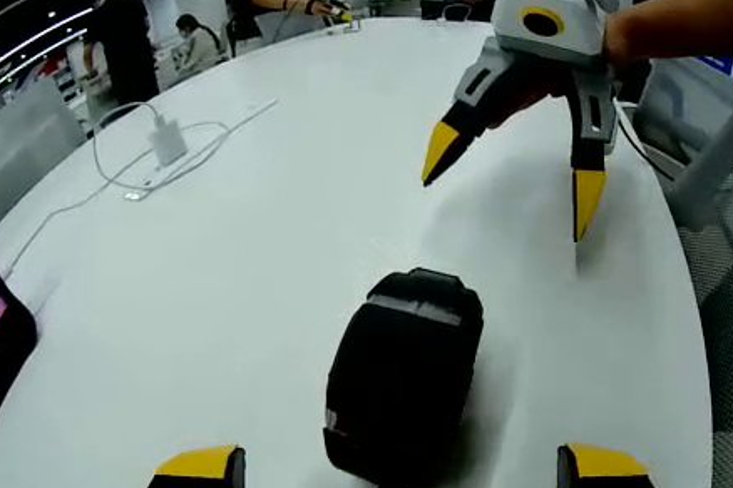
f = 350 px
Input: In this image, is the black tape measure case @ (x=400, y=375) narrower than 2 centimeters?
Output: No.
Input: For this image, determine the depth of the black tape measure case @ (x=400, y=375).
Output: 10.3 centimeters.
